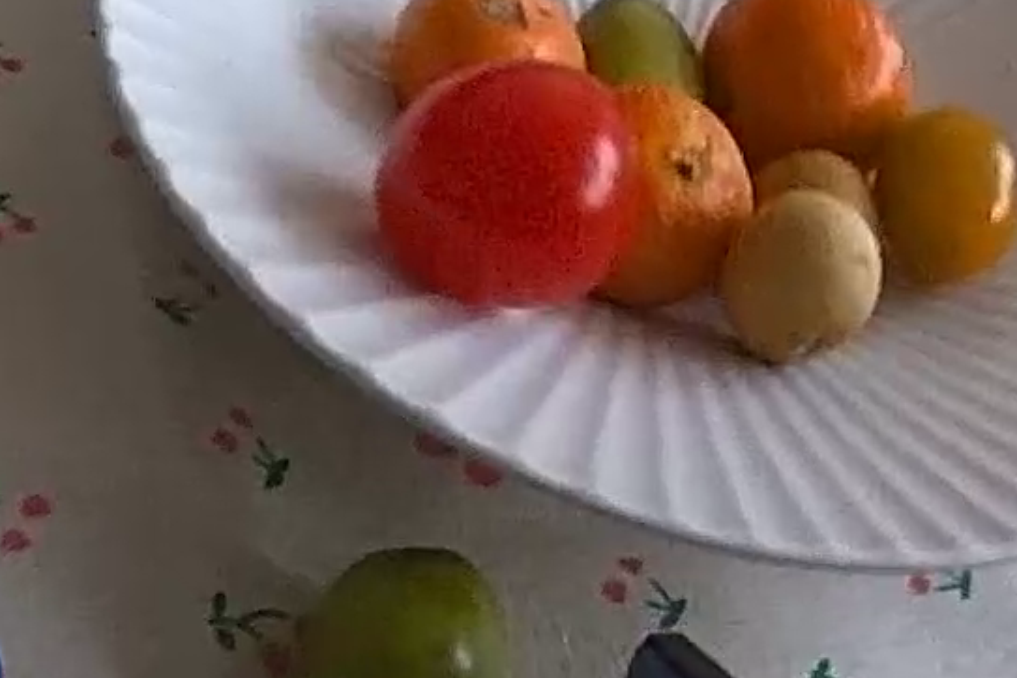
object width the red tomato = 3.7 cm.
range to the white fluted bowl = 20.4 cm.
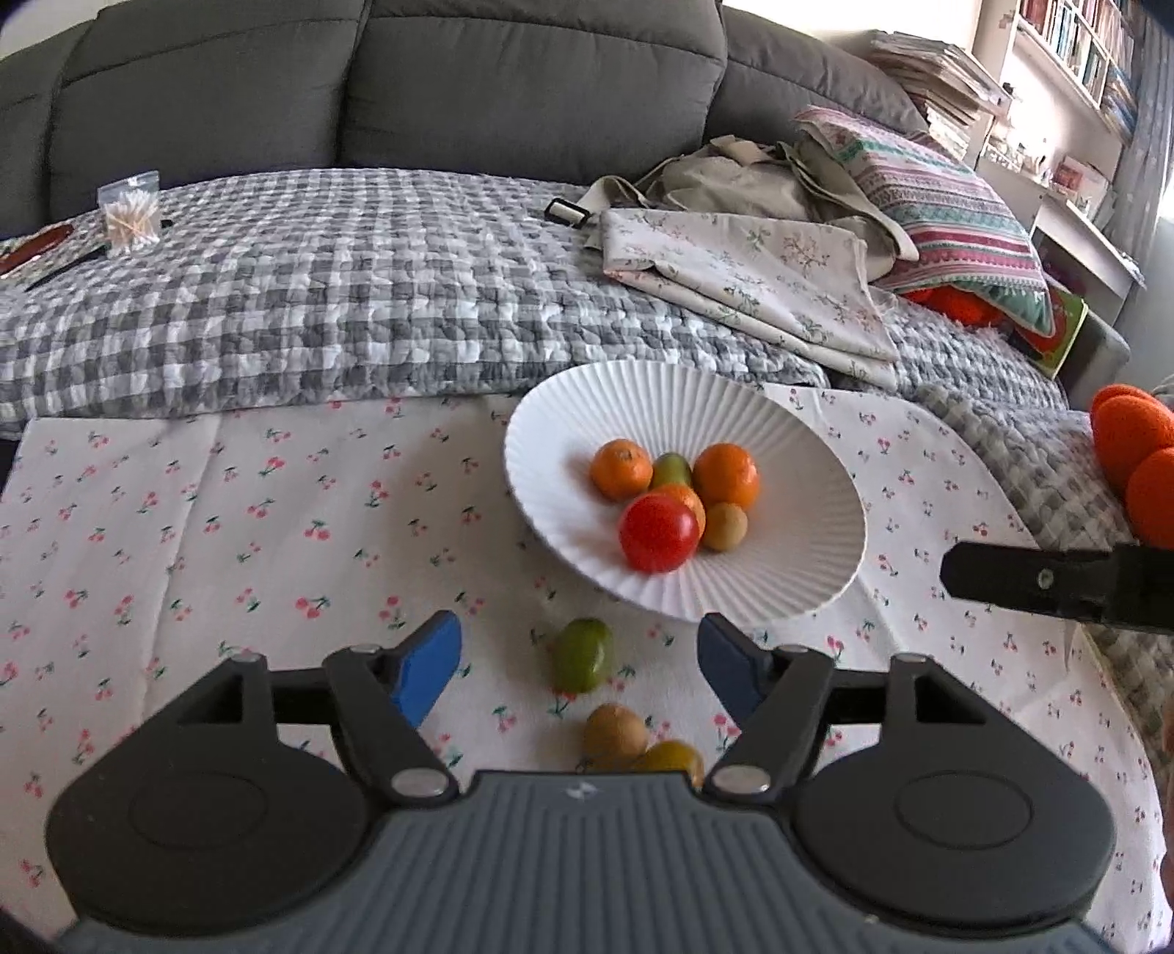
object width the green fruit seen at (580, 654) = 2.6 cm.
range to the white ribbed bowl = 28.6 cm.
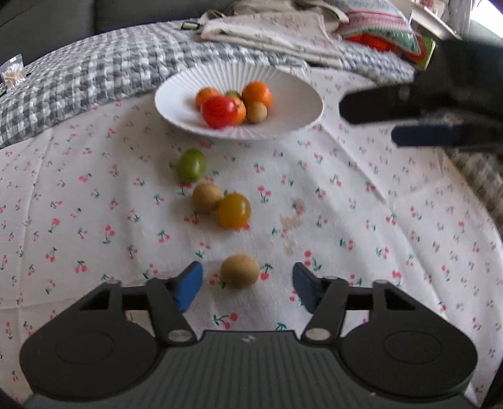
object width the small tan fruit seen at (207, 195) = 2.5 cm.
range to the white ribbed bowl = 28.4 cm.
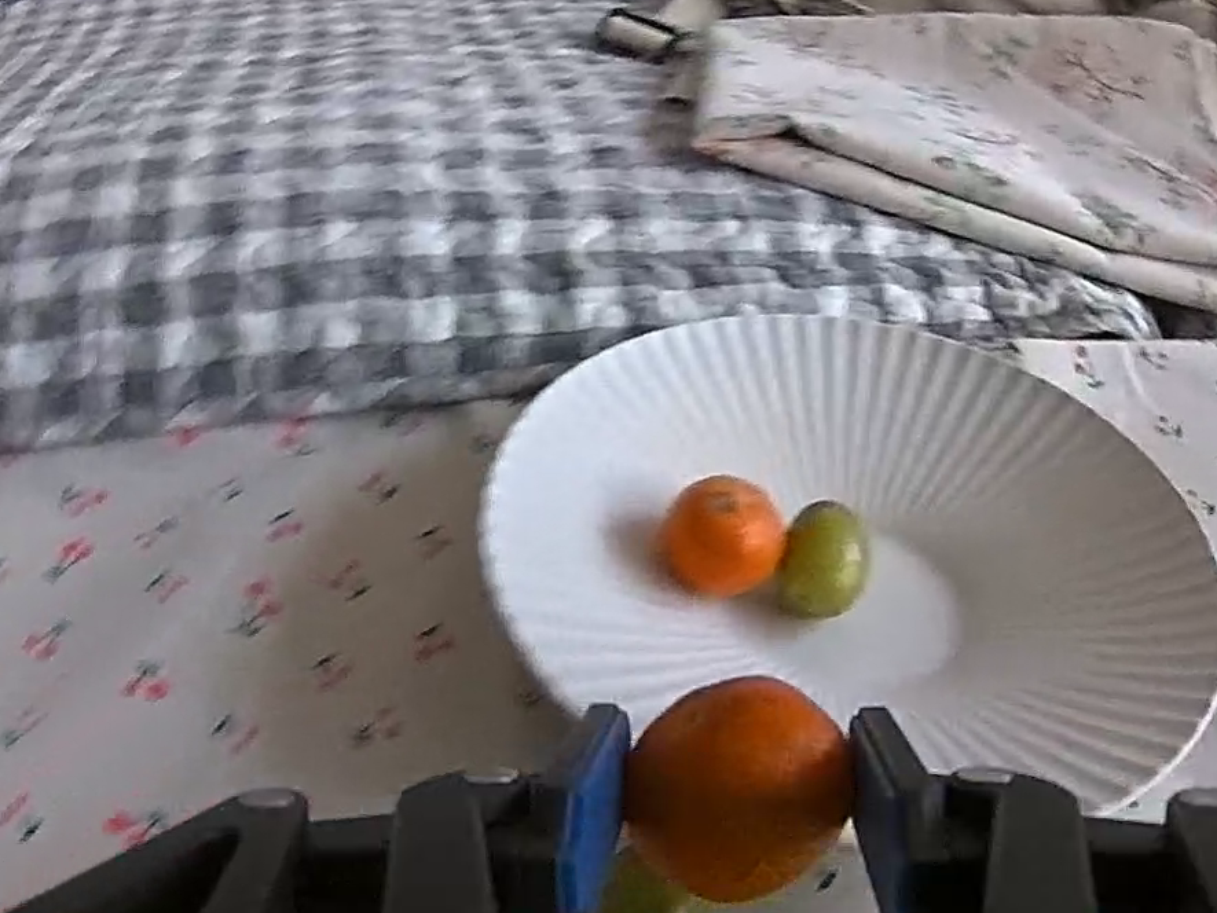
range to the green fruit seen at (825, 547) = 29.4 cm.
